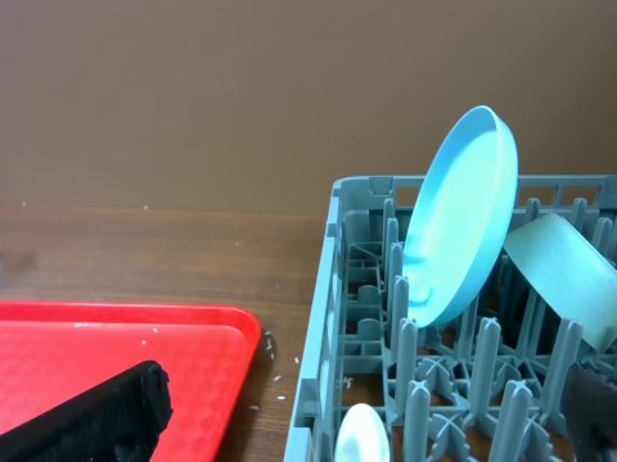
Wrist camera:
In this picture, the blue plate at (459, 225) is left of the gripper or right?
Right
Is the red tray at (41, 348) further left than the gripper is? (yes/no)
Yes
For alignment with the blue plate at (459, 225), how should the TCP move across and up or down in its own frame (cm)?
Right by 8.1cm; down by 7.6cm
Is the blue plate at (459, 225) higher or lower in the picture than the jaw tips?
Higher
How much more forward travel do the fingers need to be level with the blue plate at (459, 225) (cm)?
26.2cm
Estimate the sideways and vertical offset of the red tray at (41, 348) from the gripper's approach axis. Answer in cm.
Left by 29.4cm; down by 18.2cm
